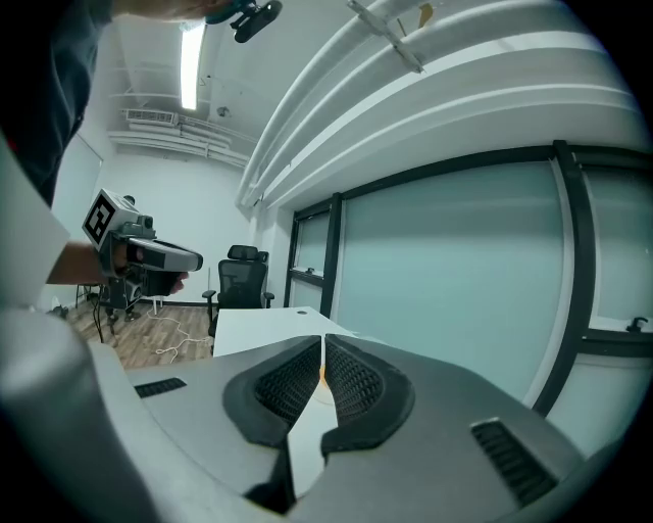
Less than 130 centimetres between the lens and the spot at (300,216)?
nope

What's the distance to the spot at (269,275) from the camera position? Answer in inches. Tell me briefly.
Relative to the camera, the spot at (269,275) sits at a depth of 82.6 inches.

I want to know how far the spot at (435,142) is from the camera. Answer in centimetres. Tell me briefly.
In camera coordinates, the spot at (435,142) has a depth of 60.8 centimetres.

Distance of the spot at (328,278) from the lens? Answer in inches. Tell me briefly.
From the lens, the spot at (328,278) is about 58.6 inches away.

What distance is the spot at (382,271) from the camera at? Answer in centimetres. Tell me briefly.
The spot at (382,271) sits 112.7 centimetres from the camera.

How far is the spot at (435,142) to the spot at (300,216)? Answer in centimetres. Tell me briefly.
A string stretched from the spot at (435,142) to the spot at (300,216) would measure 177.1 centimetres.

